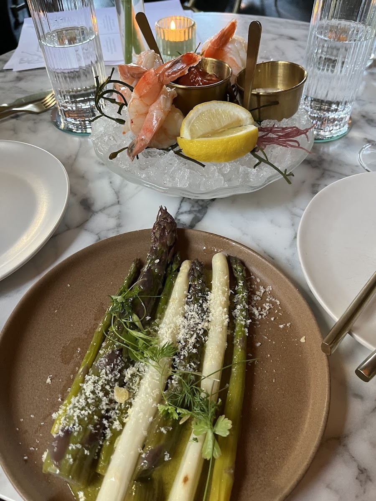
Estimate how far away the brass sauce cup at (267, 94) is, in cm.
47.8
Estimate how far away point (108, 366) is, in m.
0.301
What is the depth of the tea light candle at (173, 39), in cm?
63.8
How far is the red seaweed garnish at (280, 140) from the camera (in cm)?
46.2
